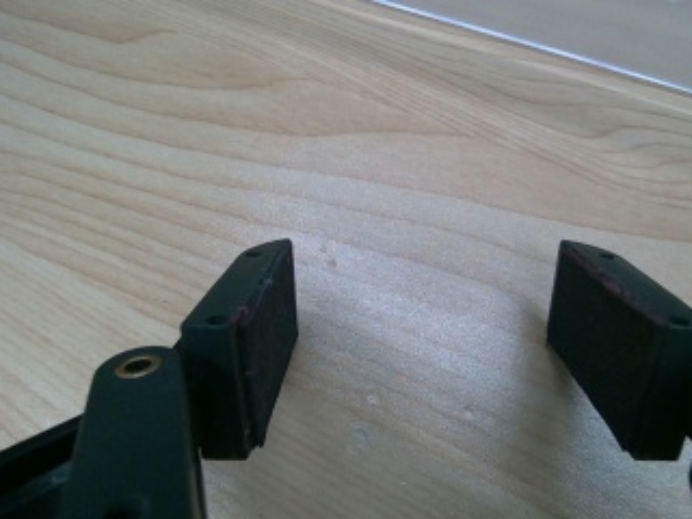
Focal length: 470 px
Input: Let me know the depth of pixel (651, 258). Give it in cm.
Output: 11.2 centimeters from the camera.
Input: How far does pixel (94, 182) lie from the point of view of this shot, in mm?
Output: Approximately 135 millimeters.
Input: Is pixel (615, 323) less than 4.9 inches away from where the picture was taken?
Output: yep
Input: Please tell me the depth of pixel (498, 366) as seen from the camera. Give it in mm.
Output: 102 millimeters from the camera.
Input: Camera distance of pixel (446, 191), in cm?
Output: It's about 12.6 centimeters away.
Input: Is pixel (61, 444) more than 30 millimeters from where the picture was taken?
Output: yep
